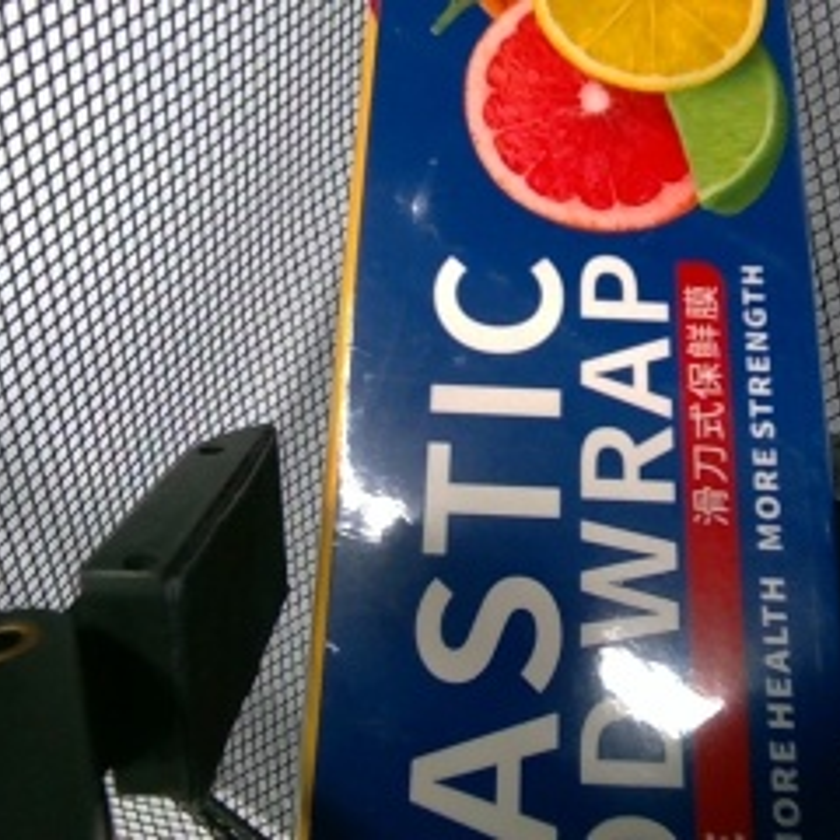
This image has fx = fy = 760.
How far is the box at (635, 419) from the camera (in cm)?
6.8
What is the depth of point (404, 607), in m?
0.07
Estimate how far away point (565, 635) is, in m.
0.06
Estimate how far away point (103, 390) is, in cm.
24.0
